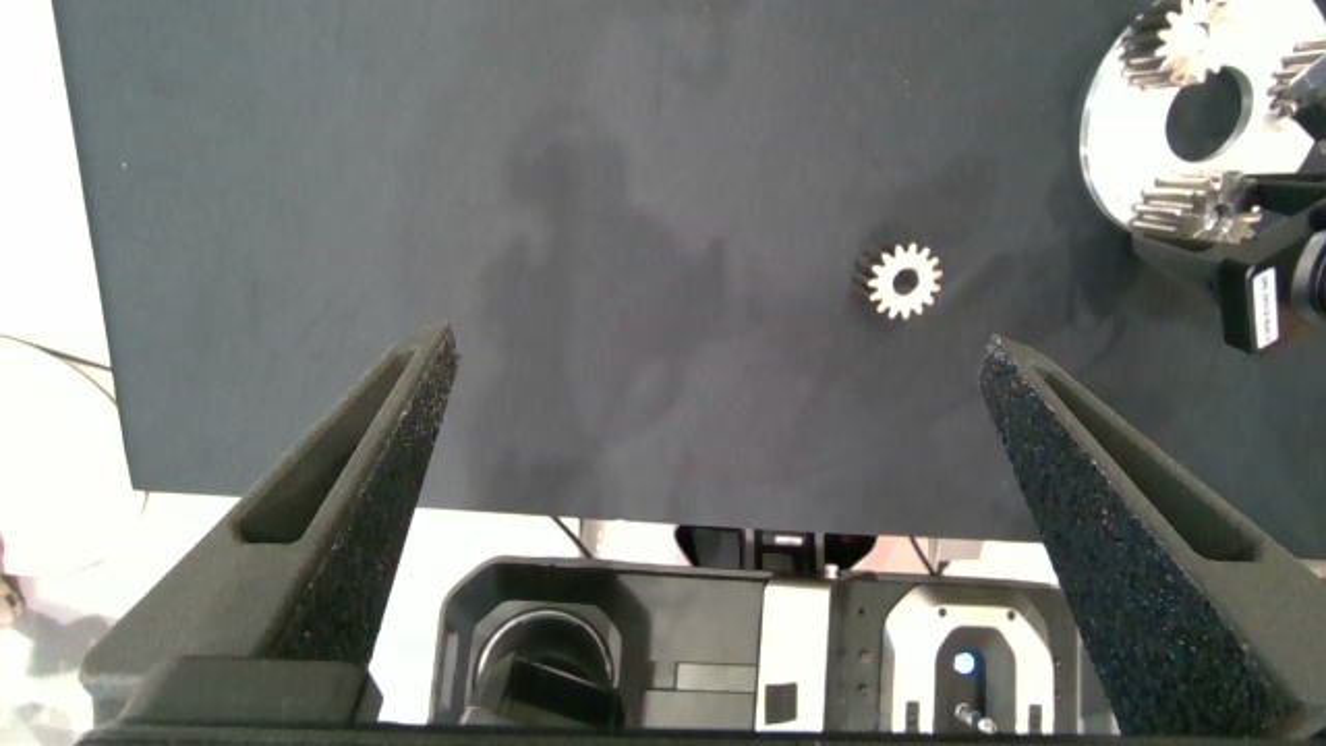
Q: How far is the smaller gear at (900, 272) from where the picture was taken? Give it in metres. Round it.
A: 0.37
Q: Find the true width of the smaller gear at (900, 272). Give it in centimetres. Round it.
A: 5
